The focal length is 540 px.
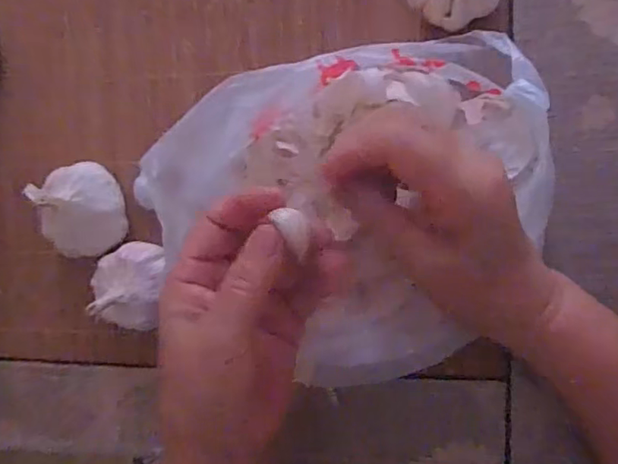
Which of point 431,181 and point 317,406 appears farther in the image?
point 317,406

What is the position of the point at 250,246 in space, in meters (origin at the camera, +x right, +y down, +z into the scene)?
(-0.025, 0.007, 0.260)

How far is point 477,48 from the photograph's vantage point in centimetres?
30.4

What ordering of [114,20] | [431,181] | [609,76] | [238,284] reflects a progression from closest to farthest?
[431,181], [238,284], [609,76], [114,20]

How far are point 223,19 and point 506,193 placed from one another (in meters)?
0.242

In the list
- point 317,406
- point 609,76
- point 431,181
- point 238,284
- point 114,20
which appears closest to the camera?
point 431,181

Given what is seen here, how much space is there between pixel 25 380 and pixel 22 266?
0.280 ft

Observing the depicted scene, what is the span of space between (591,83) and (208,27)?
25.0cm

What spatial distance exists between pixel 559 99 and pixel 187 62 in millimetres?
243

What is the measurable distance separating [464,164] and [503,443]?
0.665 feet

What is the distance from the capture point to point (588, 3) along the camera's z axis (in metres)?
0.312

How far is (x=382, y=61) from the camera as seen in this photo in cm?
27.4

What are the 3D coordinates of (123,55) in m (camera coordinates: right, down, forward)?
(-0.122, -0.119, 0.404)

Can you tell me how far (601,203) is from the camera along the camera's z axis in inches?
12.07

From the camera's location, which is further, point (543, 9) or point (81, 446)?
point (81, 446)

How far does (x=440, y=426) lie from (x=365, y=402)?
52 millimetres

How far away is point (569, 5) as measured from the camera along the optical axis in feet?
1.034

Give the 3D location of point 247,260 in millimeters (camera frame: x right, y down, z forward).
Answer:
(-26, 14, 260)

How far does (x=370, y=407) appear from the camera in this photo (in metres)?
0.353

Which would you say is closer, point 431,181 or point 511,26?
point 431,181

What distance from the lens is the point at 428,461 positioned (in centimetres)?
34.0

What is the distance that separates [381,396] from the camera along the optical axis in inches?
13.87

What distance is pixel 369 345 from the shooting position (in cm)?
32.1
